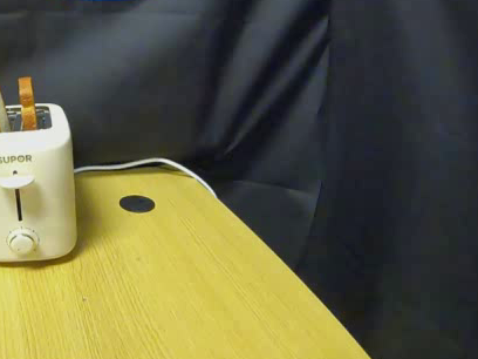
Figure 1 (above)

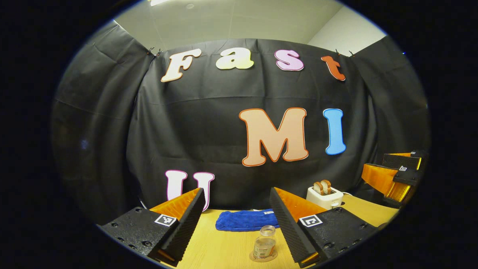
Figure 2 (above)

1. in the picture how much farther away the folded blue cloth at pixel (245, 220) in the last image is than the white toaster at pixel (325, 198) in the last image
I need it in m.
0.095
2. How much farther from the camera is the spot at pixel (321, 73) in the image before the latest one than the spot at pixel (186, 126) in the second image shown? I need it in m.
0.106
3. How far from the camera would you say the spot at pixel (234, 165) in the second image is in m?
0.611
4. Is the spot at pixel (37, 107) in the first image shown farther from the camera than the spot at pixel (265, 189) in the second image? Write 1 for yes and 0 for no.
0
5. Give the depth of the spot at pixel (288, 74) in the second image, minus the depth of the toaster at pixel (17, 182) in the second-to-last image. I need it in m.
0.332
